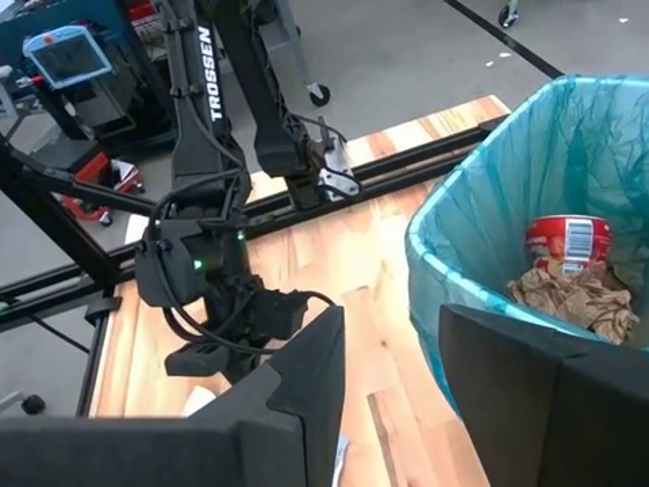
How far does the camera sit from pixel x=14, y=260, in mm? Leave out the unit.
2261
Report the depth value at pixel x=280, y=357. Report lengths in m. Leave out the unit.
0.078
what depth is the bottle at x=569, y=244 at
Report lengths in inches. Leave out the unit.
13.4
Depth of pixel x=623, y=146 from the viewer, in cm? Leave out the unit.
31.1
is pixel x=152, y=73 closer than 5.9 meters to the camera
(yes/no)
Yes.
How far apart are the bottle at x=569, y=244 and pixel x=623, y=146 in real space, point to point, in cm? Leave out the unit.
8.2
